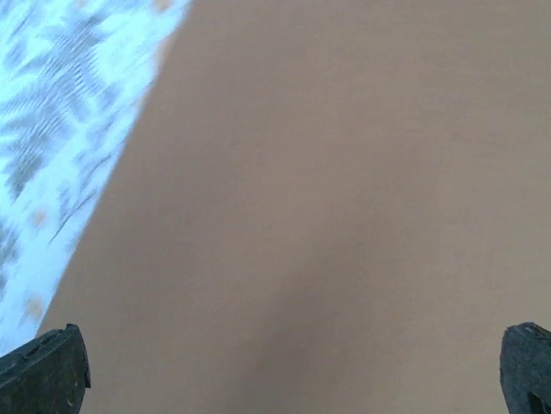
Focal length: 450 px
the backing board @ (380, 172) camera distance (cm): 23.6
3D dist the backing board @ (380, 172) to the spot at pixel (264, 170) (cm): 6.8
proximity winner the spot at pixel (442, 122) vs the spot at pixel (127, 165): spot at pixel (442, 122)
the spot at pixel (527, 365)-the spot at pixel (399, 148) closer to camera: spot at pixel (527, 365)
